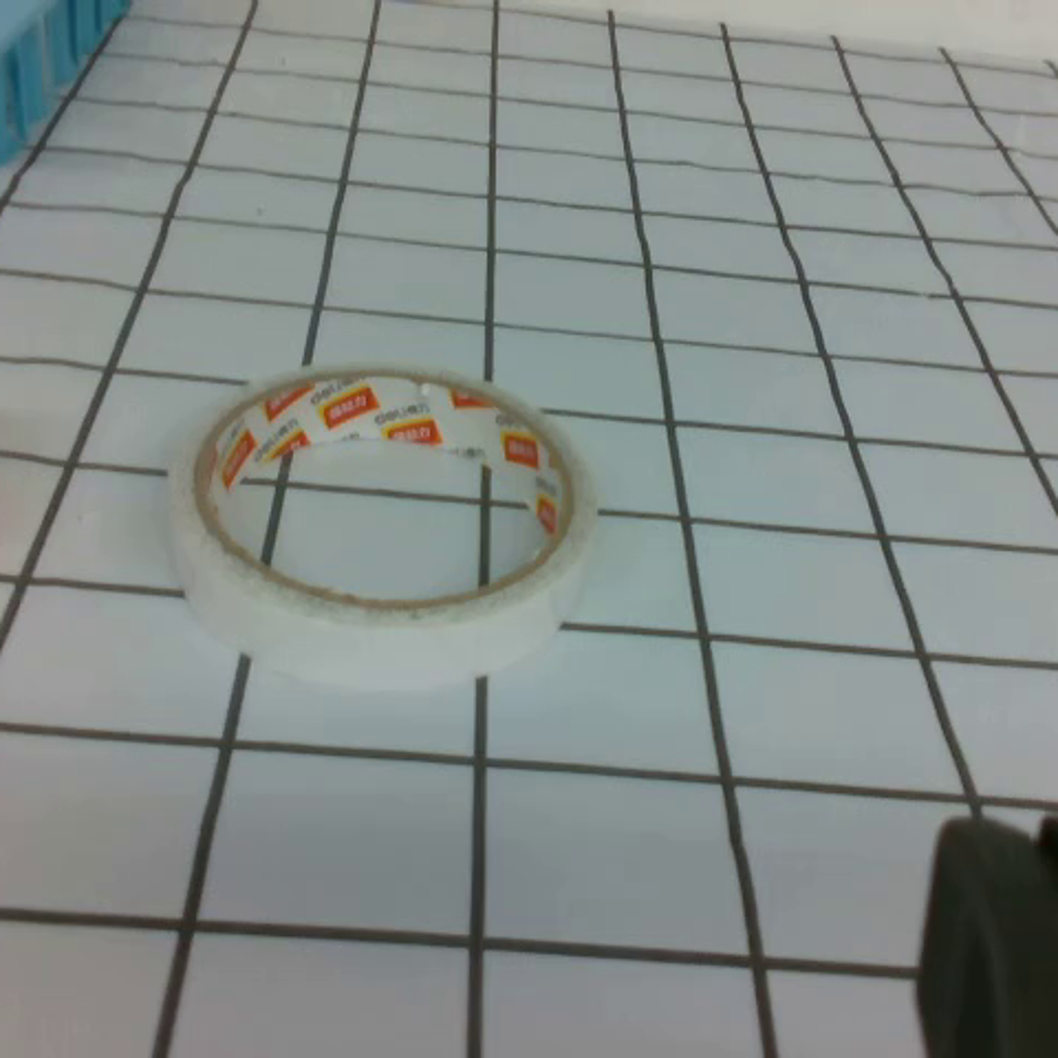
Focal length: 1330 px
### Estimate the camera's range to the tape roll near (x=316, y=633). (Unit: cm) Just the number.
26.5

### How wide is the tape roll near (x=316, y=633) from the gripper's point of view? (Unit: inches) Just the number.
3.6

